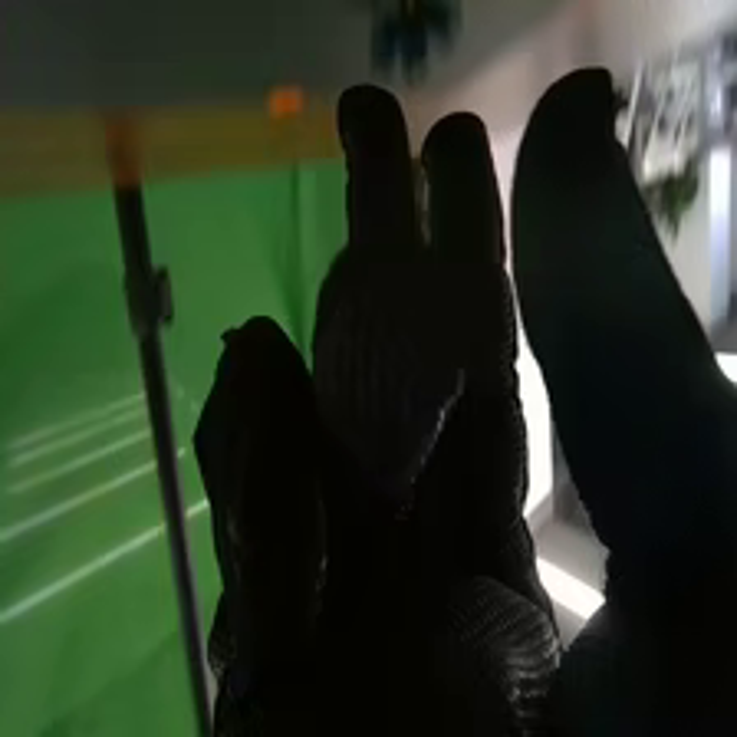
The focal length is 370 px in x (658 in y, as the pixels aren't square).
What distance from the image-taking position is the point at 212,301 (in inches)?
45.67

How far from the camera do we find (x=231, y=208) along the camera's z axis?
3.934 feet

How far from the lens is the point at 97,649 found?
101.9cm

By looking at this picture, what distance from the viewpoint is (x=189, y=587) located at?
35.7cm

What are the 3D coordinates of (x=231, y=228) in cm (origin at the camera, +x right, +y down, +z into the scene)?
(-45.3, -25.0, 119.8)

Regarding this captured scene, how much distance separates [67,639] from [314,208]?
1016 millimetres

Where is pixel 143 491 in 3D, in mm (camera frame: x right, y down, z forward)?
(-670, 208, 1080)

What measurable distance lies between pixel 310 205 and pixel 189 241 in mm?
417

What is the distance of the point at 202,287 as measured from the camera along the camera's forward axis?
3.752 feet

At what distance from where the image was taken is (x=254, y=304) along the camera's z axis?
124.5 cm

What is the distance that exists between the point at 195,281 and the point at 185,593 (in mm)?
897

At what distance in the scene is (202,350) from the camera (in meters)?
1.15

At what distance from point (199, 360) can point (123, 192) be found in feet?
2.89

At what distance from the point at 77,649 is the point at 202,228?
73.8cm

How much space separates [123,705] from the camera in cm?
105.7

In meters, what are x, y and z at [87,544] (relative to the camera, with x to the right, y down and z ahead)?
(-0.775, 0.274, 1.002)

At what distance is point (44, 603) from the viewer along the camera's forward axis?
95.3cm

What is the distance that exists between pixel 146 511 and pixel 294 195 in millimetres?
746
